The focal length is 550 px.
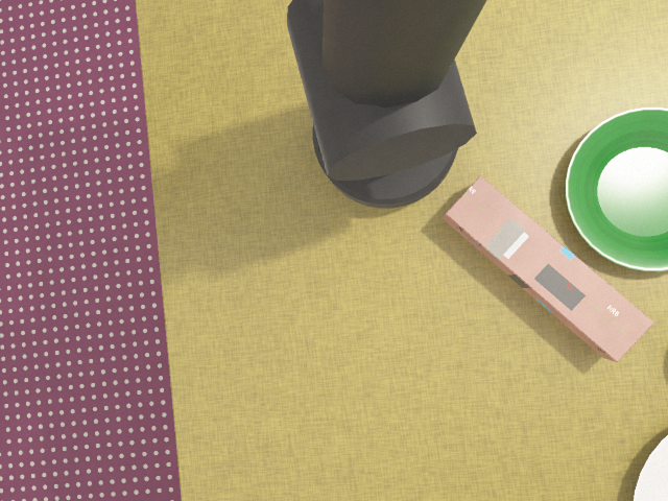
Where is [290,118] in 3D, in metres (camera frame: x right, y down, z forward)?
(-0.043, -0.130, 0.545)

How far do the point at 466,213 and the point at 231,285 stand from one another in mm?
234

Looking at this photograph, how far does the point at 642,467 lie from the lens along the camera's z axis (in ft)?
1.588

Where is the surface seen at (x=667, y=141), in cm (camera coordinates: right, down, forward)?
(29.7, -9.7, 49.1)

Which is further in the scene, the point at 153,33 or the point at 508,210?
the point at 153,33

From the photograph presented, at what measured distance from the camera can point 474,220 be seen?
480 millimetres

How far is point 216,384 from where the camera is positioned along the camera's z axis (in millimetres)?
537

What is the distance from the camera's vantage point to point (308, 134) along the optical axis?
1.776 feet

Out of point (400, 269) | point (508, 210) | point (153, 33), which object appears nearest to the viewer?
point (508, 210)

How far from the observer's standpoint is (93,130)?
1417 millimetres

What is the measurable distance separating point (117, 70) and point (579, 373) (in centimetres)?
133.7

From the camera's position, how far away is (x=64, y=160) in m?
1.422

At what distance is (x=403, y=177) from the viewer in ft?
1.613

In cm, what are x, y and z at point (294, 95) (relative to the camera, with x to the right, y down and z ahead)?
(-3.9, -15.3, 54.6)

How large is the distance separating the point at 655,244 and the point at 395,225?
0.754 feet

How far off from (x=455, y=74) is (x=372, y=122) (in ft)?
0.217

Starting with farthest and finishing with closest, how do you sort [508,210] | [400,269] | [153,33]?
[153,33] → [400,269] → [508,210]

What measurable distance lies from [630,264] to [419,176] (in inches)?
7.80

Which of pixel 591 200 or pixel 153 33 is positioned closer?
pixel 591 200

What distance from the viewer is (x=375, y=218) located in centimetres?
52.8

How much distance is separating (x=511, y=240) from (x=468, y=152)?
0.099 metres

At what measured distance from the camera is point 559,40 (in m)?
0.517

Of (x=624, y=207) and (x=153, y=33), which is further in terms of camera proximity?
(x=153, y=33)
